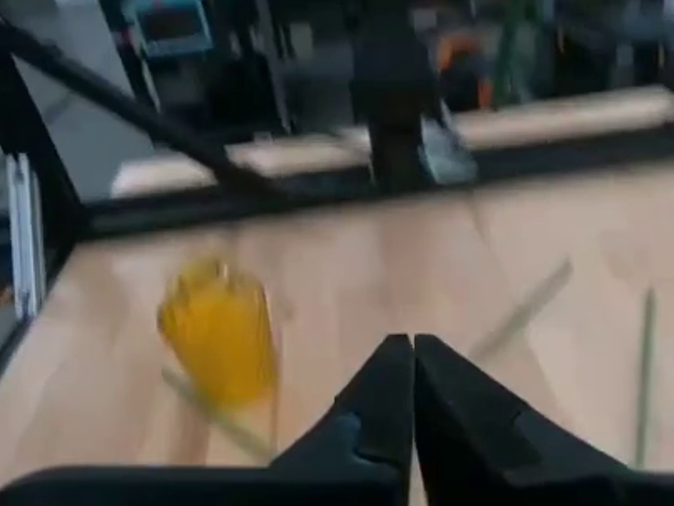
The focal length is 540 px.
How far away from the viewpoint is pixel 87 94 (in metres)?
0.501

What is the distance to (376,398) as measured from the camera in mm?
75

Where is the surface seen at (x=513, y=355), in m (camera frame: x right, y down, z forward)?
(0.129, 0.075, 0.386)

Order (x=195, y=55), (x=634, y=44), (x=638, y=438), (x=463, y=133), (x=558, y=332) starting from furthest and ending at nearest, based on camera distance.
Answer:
(x=195, y=55) → (x=634, y=44) → (x=463, y=133) → (x=558, y=332) → (x=638, y=438)

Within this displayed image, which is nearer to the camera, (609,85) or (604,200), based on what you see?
(604,200)

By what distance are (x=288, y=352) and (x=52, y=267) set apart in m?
0.292

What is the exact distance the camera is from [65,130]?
3.188 metres

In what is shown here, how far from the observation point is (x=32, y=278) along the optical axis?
0.517 metres

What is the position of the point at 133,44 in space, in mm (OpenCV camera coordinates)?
(-877, -905, 2385)

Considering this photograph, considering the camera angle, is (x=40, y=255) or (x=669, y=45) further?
(x=669, y=45)

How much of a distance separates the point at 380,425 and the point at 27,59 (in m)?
0.530

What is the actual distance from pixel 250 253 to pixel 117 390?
18.0 centimetres

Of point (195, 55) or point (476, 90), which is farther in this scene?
point (195, 55)

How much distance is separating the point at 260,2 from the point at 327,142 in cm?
192.9

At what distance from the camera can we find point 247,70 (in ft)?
8.697

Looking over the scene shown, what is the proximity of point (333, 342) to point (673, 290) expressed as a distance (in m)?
0.273

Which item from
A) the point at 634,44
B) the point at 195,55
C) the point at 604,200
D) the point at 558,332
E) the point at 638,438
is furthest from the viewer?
the point at 195,55

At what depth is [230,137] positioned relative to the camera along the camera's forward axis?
8.616 ft

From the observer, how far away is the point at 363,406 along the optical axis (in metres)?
0.072

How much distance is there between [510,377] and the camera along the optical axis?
1.218 ft

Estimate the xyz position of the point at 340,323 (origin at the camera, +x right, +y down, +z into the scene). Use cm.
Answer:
(0.3, 5.8, 44.0)

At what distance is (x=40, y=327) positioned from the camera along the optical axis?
491 mm

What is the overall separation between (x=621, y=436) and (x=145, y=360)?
34.9 cm
